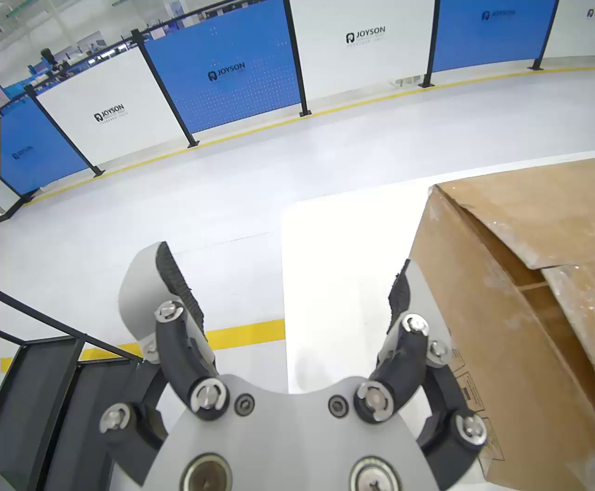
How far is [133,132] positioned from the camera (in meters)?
2.52

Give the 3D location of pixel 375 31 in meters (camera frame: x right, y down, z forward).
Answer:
(0.849, -2.130, 2.019)

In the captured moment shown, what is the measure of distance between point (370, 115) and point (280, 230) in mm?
1713

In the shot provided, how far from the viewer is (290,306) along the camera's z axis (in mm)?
334

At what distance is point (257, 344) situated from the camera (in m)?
1.00

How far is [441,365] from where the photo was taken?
0.261ft

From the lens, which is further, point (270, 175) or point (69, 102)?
point (69, 102)

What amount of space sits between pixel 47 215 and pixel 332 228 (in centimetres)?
348.2

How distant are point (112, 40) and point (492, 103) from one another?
3.91m

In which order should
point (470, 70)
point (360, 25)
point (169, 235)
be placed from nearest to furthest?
point (169, 235) < point (360, 25) < point (470, 70)

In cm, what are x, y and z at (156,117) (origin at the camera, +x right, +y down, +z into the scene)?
(-149.3, -150.6, 243.5)

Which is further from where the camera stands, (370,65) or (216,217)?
(370,65)

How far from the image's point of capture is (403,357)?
74 mm

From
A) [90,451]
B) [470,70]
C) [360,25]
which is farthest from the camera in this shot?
[470,70]

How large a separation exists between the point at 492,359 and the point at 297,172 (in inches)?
70.96

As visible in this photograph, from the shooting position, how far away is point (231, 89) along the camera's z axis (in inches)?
90.79

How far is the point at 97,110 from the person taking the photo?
7.553 ft

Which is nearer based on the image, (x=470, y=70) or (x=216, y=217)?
(x=216, y=217)

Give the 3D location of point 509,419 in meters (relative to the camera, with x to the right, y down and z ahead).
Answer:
(0.150, 0.114, 0.133)

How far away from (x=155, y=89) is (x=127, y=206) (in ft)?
4.25

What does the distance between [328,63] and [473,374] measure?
9.445 ft

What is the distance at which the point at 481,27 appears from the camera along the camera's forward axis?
199.6cm

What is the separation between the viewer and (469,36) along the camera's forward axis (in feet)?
6.76
